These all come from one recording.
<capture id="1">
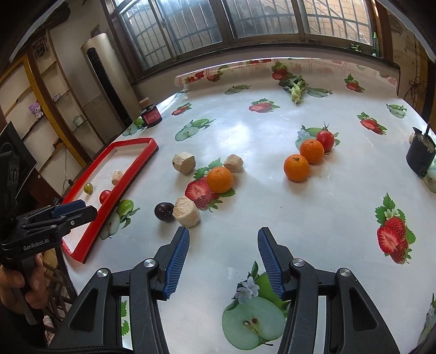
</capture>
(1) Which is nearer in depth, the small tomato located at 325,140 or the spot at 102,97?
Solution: The small tomato located at 325,140
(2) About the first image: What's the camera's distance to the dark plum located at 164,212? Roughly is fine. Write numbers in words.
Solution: Twenty centimetres
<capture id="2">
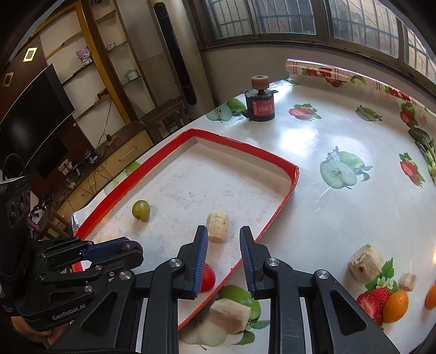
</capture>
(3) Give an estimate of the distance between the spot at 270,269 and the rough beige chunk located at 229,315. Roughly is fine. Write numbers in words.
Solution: Seven centimetres
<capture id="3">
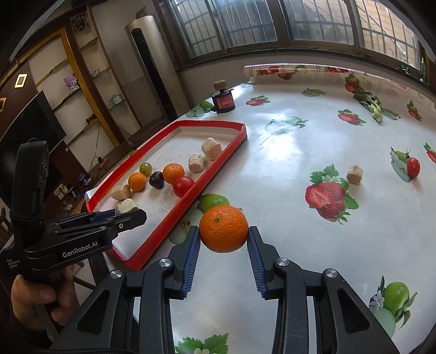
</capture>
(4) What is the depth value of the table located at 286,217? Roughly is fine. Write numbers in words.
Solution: Eighteen centimetres
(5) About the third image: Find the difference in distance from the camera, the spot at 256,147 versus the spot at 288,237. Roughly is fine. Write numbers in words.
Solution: Twelve centimetres
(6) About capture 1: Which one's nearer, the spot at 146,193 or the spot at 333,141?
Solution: The spot at 333,141
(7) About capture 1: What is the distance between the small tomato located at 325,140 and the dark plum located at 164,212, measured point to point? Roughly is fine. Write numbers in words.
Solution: Twenty-five centimetres
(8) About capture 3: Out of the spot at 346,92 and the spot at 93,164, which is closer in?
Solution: The spot at 346,92
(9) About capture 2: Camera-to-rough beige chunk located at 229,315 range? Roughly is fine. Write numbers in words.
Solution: Eleven centimetres
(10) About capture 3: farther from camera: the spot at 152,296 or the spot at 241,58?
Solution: The spot at 241,58
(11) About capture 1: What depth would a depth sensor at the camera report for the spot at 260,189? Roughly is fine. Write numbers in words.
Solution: Twenty-one centimetres
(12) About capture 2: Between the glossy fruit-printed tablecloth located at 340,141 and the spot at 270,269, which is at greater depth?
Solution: The glossy fruit-printed tablecloth located at 340,141
